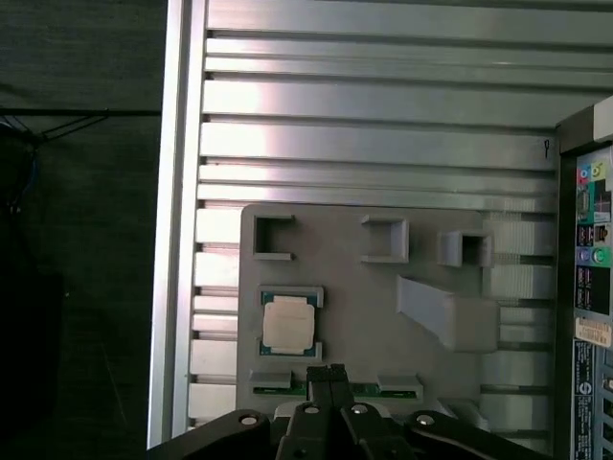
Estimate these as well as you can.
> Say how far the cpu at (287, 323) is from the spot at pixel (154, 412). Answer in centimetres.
15.2 cm.
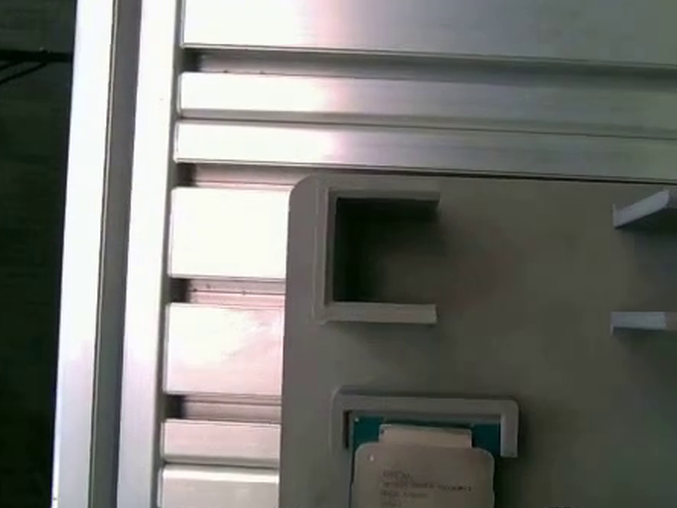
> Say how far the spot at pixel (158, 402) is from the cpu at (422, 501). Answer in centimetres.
9.6 cm.
